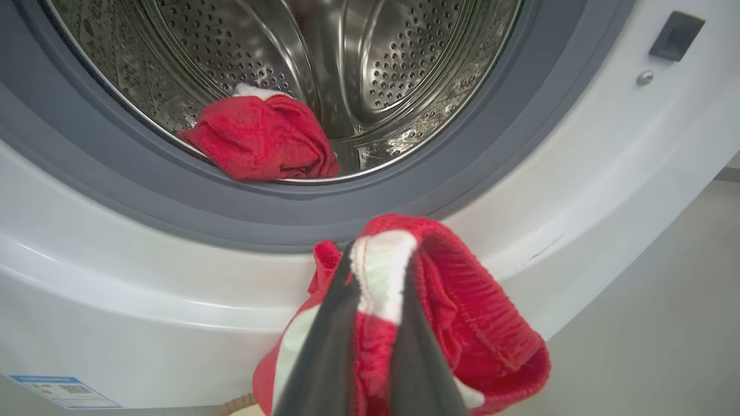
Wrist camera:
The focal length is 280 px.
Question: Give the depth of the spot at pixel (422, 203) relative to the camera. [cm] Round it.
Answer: 19 centimeters

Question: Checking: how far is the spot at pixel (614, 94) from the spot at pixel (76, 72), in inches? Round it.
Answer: 13 inches

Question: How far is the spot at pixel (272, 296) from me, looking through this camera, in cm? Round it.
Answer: 24 centimeters

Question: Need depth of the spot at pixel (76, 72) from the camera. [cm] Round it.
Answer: 16 centimeters

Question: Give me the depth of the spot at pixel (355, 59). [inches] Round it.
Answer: 16 inches

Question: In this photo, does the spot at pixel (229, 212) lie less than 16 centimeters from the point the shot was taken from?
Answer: no

